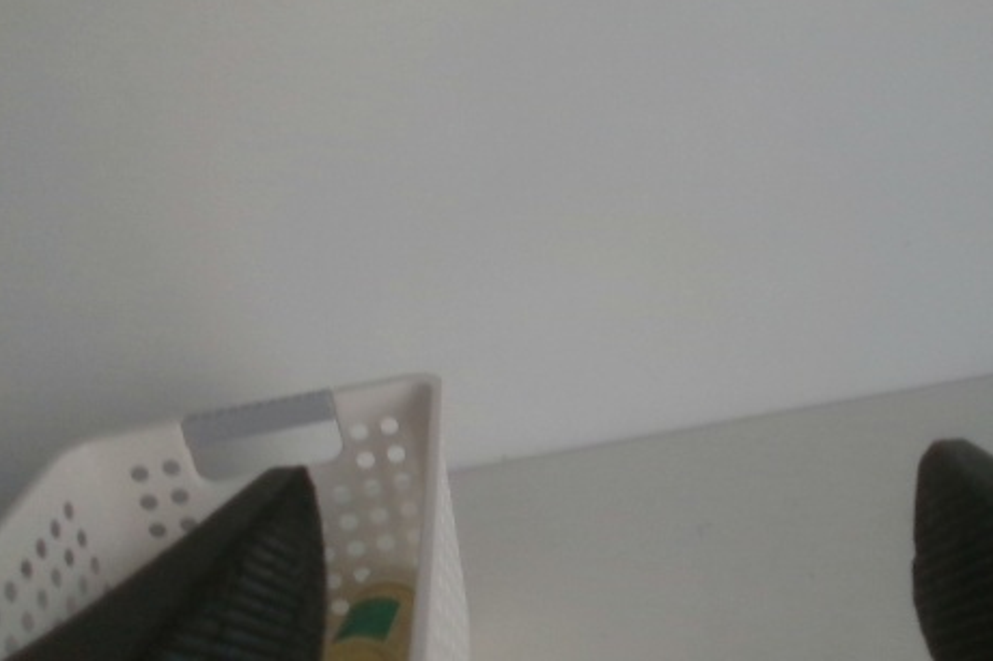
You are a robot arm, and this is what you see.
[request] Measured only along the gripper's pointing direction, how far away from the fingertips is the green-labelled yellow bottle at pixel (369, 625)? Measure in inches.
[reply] 10.1 inches ahead.
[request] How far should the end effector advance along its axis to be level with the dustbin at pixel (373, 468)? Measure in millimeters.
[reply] About 320 millimeters.
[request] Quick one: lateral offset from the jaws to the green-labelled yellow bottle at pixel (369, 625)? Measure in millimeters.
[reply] 108 millimeters left.
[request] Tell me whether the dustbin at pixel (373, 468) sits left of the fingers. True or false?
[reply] true
